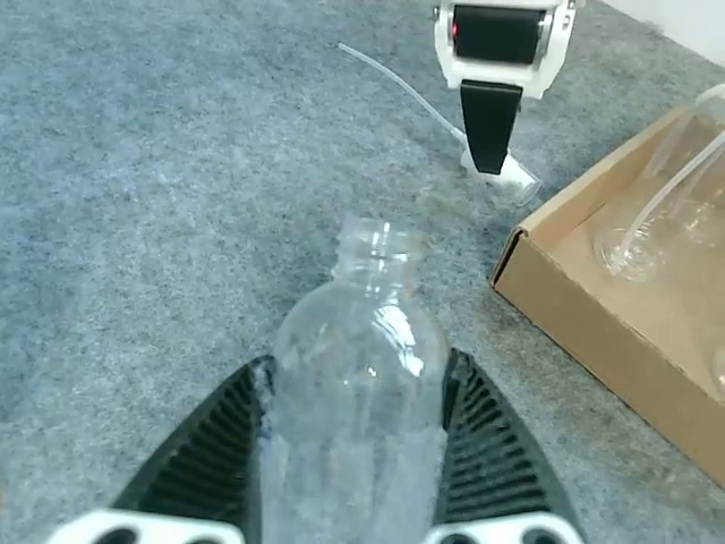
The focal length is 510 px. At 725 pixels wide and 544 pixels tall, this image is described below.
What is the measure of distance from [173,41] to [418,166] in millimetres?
187

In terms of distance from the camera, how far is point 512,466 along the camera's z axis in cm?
8.7

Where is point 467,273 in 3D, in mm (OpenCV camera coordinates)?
(44, 1, 246)

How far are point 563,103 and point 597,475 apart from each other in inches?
9.35

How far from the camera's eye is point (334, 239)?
0.251m

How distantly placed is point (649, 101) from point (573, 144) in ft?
0.272

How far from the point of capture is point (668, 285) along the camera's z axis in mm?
251

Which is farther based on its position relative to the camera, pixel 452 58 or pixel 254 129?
pixel 254 129

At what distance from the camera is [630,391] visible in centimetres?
20.5

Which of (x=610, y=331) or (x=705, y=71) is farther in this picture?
(x=705, y=71)

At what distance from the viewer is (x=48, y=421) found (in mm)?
185

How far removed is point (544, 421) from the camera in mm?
205

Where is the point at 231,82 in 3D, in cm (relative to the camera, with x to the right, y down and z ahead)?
(-8.8, -11.7, 31.5)

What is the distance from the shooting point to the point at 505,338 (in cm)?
22.6

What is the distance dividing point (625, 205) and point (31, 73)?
1.151ft

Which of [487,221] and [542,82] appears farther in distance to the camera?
[487,221]

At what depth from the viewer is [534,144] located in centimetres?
30.8
